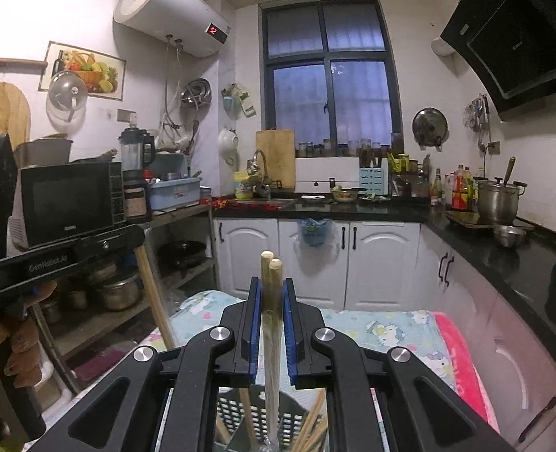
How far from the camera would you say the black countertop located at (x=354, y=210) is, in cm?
Roughly 135.6 centimetres.

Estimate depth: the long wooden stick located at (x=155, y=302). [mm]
Roughly 175 millimetres.

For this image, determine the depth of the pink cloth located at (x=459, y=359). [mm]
Roughly 385 millimetres.

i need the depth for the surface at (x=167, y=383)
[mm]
Roughly 63 millimetres.

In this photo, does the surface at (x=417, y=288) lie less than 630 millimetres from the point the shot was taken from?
No.

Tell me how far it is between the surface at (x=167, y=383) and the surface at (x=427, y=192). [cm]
Roughly 181.8 centimetres.

